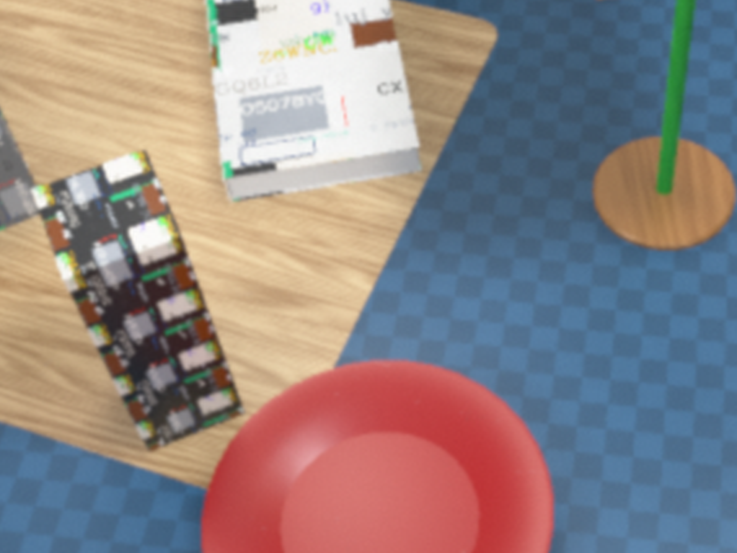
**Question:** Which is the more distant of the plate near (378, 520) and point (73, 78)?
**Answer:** point (73, 78)

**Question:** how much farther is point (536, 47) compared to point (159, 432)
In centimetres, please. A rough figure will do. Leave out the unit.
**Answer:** 19

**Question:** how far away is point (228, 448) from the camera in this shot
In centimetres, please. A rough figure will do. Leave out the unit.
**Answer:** 86

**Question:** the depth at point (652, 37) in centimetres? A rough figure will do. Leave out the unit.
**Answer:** 105

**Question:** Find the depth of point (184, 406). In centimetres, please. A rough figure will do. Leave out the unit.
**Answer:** 86

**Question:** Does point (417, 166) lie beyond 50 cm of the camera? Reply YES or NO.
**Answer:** YES

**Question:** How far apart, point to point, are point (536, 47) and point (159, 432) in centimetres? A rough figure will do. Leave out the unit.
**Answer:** 43

